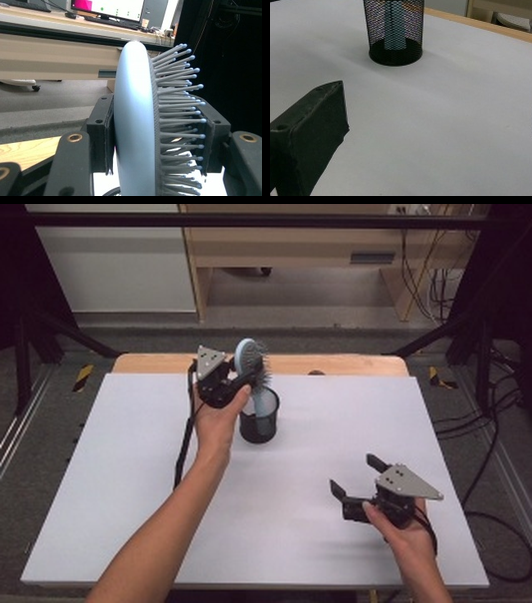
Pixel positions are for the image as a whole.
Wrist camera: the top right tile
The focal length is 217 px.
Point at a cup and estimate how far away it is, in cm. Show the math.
Pixel: (394, 21)
Endpoints: (367, 22), (422, 22)
Span in pixels = 422 - 367 = 55 px
Actual span: about 7.5 cm
Depth = focal length * actual span / span in pixels = 217 * 7.5 / 55 = 29.6 cm
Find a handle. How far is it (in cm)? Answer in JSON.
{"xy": [393, 2], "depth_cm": 25.4}
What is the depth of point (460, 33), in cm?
40.7
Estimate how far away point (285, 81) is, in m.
0.274
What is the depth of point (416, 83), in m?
0.277
